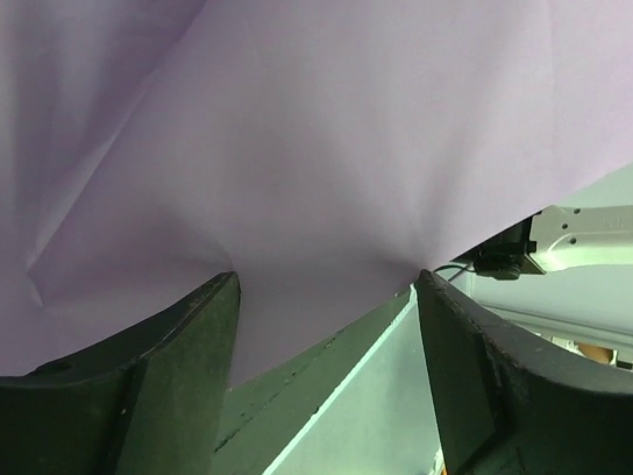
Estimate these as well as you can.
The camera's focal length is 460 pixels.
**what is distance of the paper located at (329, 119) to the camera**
Depth: 5.4 inches.

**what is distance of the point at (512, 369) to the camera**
Depth: 2.9 inches.

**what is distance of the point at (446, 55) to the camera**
Depth: 5.2 inches.

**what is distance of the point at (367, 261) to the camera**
Depth: 5.8 inches.

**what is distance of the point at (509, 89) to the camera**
Depth: 5.3 inches.

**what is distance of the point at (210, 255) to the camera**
Depth: 6.0 inches.

